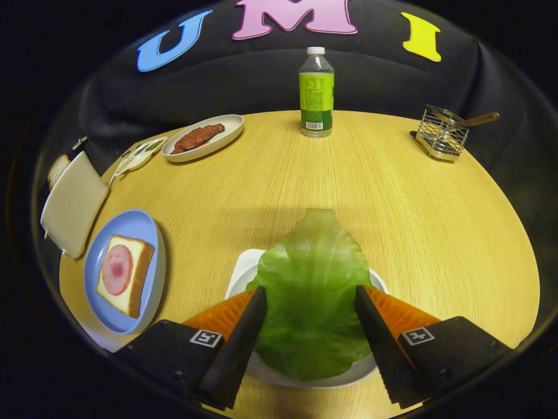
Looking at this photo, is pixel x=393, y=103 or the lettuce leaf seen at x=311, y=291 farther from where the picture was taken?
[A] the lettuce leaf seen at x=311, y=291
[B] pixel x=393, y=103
[B]
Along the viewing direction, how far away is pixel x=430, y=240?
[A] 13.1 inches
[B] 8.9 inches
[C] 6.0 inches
[C]
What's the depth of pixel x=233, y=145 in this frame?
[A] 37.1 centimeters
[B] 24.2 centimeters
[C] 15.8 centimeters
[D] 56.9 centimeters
[A]
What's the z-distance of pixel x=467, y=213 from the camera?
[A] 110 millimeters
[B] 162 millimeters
[B]
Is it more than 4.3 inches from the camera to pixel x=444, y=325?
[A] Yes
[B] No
[B]
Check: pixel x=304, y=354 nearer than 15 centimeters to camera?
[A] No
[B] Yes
[B]
